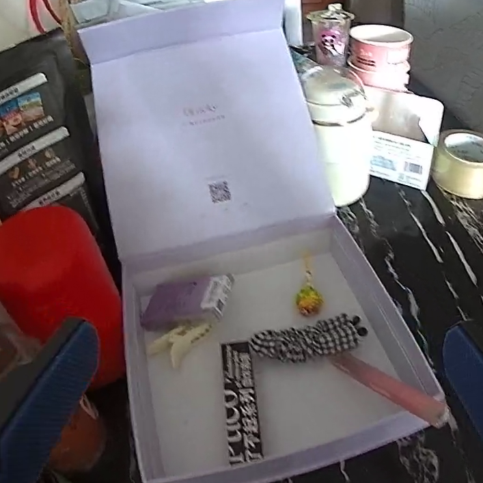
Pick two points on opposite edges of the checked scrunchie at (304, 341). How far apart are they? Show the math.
True size ≈ 9.9 cm
Edges: (254, 353), (366, 328)
Size in the image = √((366 − 254)² + (353 − 328)²) = 115 px
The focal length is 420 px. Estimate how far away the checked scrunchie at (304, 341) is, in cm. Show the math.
Depth = focal length × true size / size in the image = 420 × 9.9 / 115 = 36.2 cm
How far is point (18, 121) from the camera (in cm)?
32.0
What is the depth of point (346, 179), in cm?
48.6
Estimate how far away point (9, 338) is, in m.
0.22
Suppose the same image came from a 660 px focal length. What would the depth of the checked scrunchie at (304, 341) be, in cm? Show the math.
Depth = focal length × true size / size in the image = 660 × 9.9 / 115 = 56.8 cm
